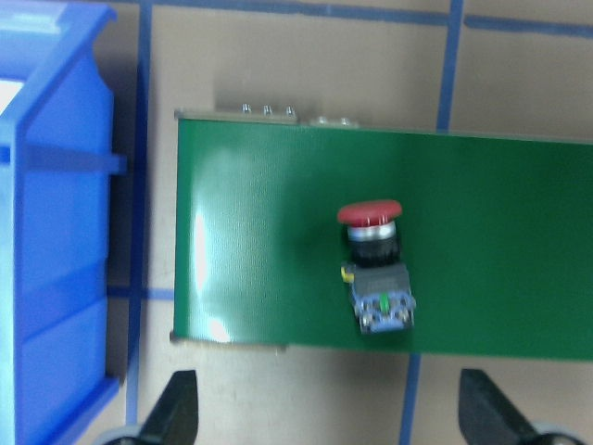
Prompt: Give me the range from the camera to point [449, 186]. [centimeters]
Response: Point [449, 186] sits about 28.1 centimeters away.

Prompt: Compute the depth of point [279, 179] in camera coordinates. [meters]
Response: It's about 0.281 meters away.

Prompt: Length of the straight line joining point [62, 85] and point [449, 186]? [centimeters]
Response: It's about 24.8 centimeters.

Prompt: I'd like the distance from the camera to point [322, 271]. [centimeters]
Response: I'd estimate 28.8 centimeters.

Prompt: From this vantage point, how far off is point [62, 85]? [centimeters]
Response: It's 25.5 centimeters away.

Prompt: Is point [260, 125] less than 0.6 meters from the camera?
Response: Yes.

